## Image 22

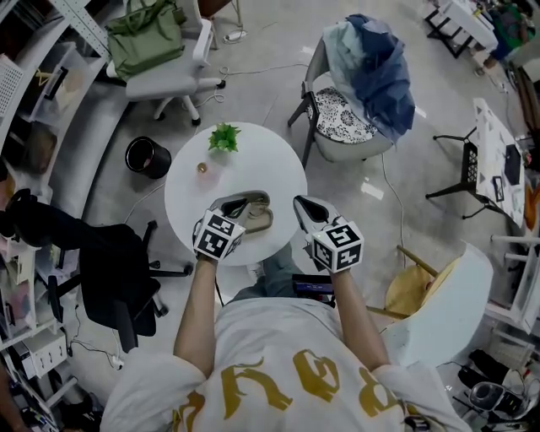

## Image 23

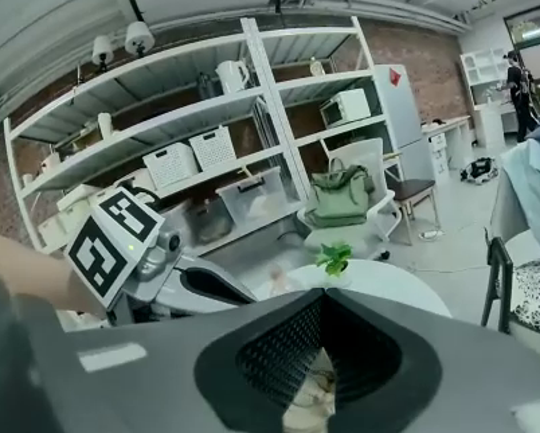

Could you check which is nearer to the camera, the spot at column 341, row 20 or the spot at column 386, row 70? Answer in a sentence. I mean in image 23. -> The spot at column 386, row 70 is closest.
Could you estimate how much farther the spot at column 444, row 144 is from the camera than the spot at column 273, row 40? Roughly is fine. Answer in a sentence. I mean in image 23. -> The gap is 0.5m.
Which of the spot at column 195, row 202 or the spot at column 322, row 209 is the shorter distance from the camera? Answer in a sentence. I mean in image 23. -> It looks like the spot at column 322, row 209 is nearer.
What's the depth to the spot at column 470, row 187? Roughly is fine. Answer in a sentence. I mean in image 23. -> The camera is 1.5m from the spot at column 470, row 187.
